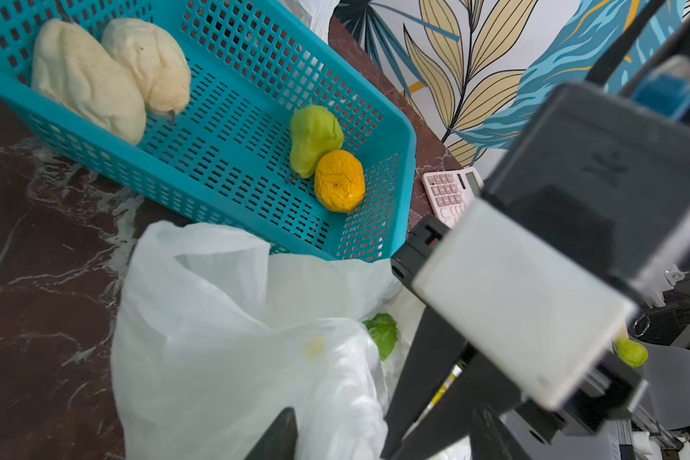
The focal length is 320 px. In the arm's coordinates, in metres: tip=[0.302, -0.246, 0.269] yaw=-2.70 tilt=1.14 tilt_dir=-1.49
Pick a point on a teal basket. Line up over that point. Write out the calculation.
Teal basket: at (209, 165)
Where the gripper would land: (203, 434)
Gap right in the picture ~ -0.062 m
Gap up in the picture ~ 0.241 m
Picture right, in the arm's axes = (cos(yaw), sin(yaw)) = (cos(-2.70), sin(-2.70)) = (-0.904, -0.427)
Picture up, in the arm's axes = (-sin(yaw), cos(yaw)) = (0.427, -0.904)
Move = gap right * picture right + gap up * picture up = -0.062 * (-0.904, -0.427) + 0.241 * (0.427, -0.904) = (0.159, -0.191) m
Goal = tip + move = (0.302, -0.246) + (0.159, -0.191) = (0.461, -0.437) m
Distance to move = sqrt(0.159**2 + (-0.191)**2) = 0.249 m
Lined up to begin with (within 0.02 m)? 0.249 >= 0.02, so no
